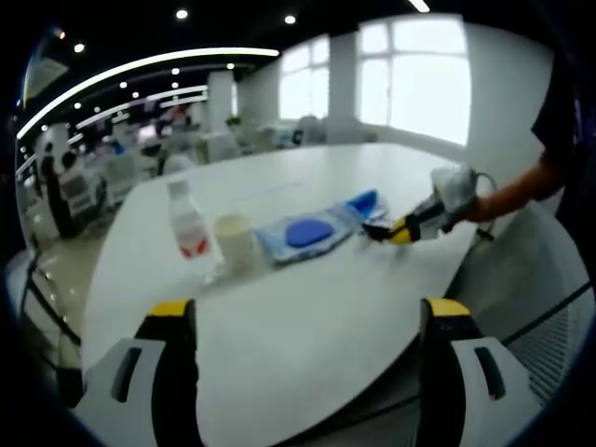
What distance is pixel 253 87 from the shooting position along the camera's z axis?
4.62m

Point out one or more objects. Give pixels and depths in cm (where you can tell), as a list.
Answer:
- white table (279, 345): 20.9 cm
- white paper cup (236, 240): 28.7 cm
- clear water bottle (188, 223)
- blue tissue pack (365, 203): 52.9 cm

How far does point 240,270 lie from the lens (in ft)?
1.06

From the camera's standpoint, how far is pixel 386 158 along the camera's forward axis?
118.0 cm

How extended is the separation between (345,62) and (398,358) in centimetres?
342.9

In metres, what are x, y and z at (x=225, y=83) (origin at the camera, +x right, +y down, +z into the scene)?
(-2.156, -3.654, 4.118)

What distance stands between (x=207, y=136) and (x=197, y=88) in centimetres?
318.4

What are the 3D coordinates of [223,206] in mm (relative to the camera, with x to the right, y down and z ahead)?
(-241, -36, 544)

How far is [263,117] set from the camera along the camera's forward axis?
15.396 feet

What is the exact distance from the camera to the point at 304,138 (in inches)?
93.25

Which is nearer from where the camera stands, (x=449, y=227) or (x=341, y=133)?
(x=449, y=227)

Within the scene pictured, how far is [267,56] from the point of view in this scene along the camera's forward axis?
3749 millimetres

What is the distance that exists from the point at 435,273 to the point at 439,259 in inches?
1.95

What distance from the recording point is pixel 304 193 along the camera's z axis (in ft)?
2.07

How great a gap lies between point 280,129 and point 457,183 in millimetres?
3148

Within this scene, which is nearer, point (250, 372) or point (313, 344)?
point (250, 372)

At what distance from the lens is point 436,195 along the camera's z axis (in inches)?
12.09

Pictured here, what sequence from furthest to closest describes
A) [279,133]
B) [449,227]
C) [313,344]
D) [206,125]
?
1. [206,125]
2. [279,133]
3. [449,227]
4. [313,344]
